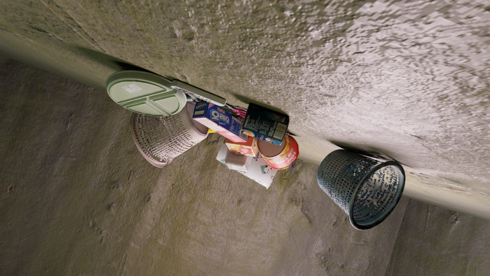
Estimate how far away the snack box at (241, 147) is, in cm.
123.0
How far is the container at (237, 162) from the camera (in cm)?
131.2
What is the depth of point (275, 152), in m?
1.185
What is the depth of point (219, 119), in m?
1.036
